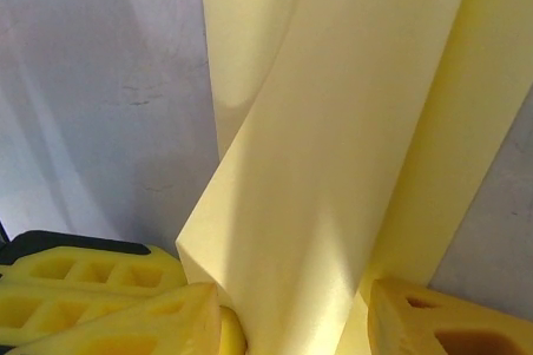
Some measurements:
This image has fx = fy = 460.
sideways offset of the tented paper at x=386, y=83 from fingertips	14 mm right
